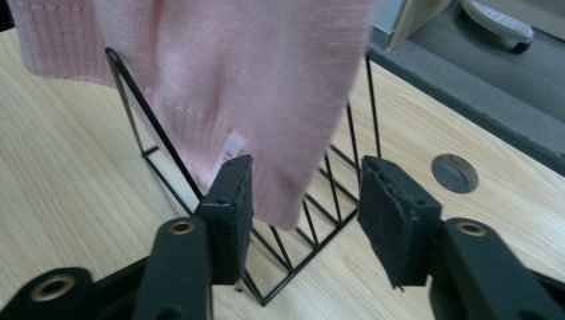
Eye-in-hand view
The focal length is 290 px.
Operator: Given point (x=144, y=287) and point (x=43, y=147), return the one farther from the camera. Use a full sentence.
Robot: Of point (x=144, y=287) and point (x=43, y=147), the more remote from the camera is point (x=43, y=147).
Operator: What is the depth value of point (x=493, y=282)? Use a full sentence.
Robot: From the viewpoint of this photo, point (x=493, y=282) is 2.0 inches away.
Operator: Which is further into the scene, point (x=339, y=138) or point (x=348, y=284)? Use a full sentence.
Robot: Measured from the camera, the farther of point (x=339, y=138) and point (x=348, y=284) is point (x=339, y=138).
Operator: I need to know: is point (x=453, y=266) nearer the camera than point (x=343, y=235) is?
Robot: Yes.
